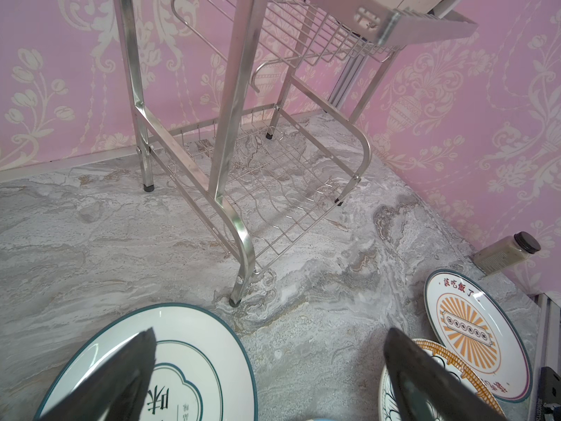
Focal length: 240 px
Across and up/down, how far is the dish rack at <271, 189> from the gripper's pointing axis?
right by 0.8 cm, then down by 10.2 cm
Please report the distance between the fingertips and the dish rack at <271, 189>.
40.6 cm
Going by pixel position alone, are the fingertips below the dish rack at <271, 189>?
yes
